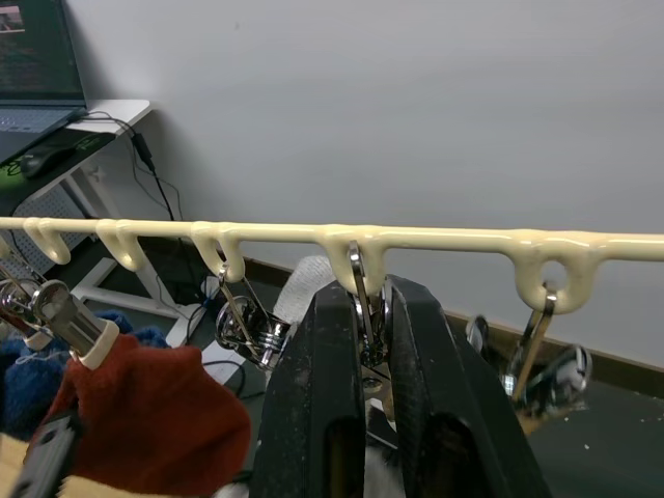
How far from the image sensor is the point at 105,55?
916 mm

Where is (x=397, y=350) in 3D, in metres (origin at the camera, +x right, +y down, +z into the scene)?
(0.013, 0.020, 0.079)

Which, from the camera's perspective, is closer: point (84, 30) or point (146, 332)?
point (146, 332)

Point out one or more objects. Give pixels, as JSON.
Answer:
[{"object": "red sock", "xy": [146, 406]}]

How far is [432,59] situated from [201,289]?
891 mm

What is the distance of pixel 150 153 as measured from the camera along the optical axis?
1.071 m

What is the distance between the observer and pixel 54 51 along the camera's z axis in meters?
0.929

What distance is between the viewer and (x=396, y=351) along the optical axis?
0.080 m

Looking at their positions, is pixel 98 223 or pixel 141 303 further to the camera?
pixel 141 303

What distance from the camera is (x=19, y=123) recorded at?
3.077ft

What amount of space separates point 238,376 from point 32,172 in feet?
2.145

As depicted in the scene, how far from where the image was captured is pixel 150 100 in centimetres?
95.1

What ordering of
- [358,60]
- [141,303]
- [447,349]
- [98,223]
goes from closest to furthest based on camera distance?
[447,349], [98,223], [358,60], [141,303]

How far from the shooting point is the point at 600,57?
54.5 cm

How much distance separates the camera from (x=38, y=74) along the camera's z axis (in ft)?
3.189

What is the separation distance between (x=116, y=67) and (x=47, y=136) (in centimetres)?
22.0

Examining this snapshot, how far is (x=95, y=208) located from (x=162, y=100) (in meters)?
0.321

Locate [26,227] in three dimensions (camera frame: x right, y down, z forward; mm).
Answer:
(-97, -6, 126)
